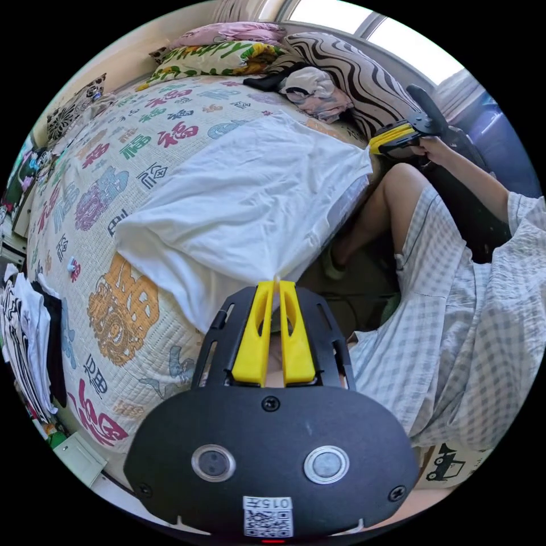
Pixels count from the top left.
Where along the depth axis is point (387, 286), counting from the camera (m)? -> 0.904 m
Between point (179, 325) and point (272, 165), which is at greater depth? -> Point (272, 165)
Estimate depth: point (339, 145). [m] -> 0.335 m
Point (405, 205) is how far from the camera (m)? -> 0.290 m
How far away from the viewer does point (191, 274) sit (m)? -> 0.222 m
Depth of point (295, 344) from the viewer (m)? -> 0.074 m
Find the distance between point (272, 165) and point (295, 344). [m] -> 0.344 m
